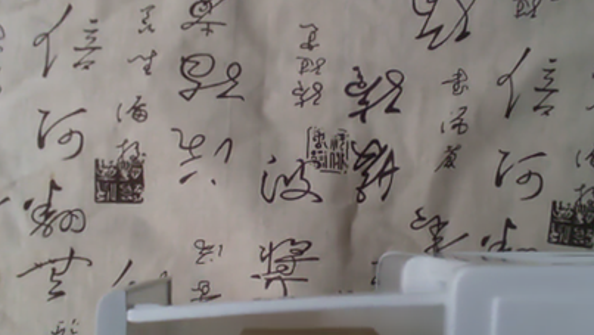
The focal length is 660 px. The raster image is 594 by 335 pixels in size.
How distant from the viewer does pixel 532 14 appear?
1.480 feet

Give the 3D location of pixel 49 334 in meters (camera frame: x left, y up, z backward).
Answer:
(0.155, -0.105, -0.422)

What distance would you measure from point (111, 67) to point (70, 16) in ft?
0.143

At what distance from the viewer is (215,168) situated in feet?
1.404

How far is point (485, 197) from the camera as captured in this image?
1.436 ft

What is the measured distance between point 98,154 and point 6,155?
5.8cm

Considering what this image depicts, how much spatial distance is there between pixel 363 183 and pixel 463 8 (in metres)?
0.137

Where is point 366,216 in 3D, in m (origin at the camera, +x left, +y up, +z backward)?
(-0.045, -0.032, -0.433)

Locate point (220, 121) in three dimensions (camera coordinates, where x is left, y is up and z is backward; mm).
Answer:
(49, 29, -432)

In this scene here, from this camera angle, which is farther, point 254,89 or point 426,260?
point 254,89

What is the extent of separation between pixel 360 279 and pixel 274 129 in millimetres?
112

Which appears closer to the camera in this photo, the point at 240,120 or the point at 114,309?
the point at 114,309

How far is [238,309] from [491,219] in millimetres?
245

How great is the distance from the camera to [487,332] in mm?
235

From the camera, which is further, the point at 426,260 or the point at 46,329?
the point at 46,329

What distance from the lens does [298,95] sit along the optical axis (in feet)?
1.443

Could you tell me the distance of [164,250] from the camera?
1.406 ft

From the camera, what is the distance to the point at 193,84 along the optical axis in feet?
1.426

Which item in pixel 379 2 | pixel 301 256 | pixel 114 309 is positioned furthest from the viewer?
pixel 379 2

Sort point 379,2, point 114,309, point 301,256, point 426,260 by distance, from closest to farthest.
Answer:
point 114,309
point 426,260
point 301,256
point 379,2

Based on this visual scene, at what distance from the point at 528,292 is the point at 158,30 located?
30.0cm

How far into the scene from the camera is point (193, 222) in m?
0.427

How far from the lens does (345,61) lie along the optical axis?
445 mm
